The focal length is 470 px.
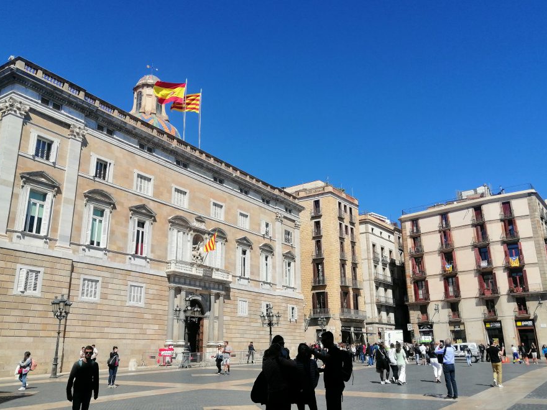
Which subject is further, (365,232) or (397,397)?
(365,232)

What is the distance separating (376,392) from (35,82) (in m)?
24.4

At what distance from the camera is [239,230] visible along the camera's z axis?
41.0m

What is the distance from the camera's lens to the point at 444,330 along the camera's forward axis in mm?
55056

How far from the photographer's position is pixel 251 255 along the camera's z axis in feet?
137

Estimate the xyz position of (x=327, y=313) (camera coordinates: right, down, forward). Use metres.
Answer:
(6.14, 12.37, 52.92)

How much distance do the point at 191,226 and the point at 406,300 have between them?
131 ft

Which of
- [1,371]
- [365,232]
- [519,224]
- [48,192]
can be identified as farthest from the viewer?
[365,232]

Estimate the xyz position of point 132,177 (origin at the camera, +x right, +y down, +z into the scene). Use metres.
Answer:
(-9.79, -1.92, 32.67)

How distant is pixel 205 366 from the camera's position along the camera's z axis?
104 ft

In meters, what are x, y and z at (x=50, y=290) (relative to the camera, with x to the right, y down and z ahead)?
(-12.10, 4.63, 25.54)

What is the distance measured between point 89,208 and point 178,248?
776 centimetres

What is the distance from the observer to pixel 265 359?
6939 mm

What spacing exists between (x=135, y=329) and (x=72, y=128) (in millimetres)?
13223

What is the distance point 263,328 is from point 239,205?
11.1 metres

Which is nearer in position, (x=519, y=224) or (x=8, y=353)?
(x=8, y=353)

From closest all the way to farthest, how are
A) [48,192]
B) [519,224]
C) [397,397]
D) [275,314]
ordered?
[397,397] → [48,192] → [275,314] → [519,224]

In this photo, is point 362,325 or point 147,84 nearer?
point 362,325

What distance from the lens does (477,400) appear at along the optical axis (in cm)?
1345

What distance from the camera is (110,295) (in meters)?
29.0

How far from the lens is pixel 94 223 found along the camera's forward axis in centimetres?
2939

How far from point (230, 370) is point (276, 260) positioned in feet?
59.3

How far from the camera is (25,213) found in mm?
25570
